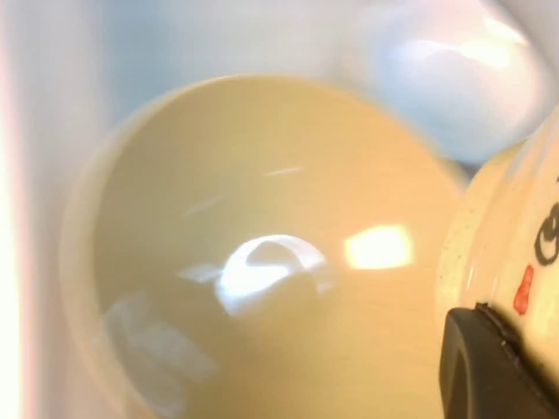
Would you say the spot at x=148, y=297 is behind the spot at x=61, y=99, depth-wise, from the camera's view? (Y/N) N.
Looking at this photo, what's the depth of the spot at x=246, y=35 (centimetres)? About 44.5 cm from the camera.
If you measured from the camera, how much farther would the spot at x=213, y=357 be than the spot at x=145, y=396 (centimetres)? 5.0 cm more distance.
So is the spot at x=158, y=290 further from the camera than 10 cm, would you say? (Y/N) Y.
Quick one: depth of the spot at x=271, y=138 (centimetres)? The camera is 30.7 cm from the spot at x=271, y=138.
What is the distance between the spot at x=158, y=290 and the spot at x=61, y=99, measured point to point (centimetres)? About 20.2 cm.
Straight-line distance, the spot at x=145, y=396 to the spot at x=213, y=357 (centimetres)? About 5.6 cm apart.
Estimate how far the spot at x=246, y=35 lies from the spot at x=271, y=138 in the physical scene. Report lengths in centimetres. I get 17.5 cm.
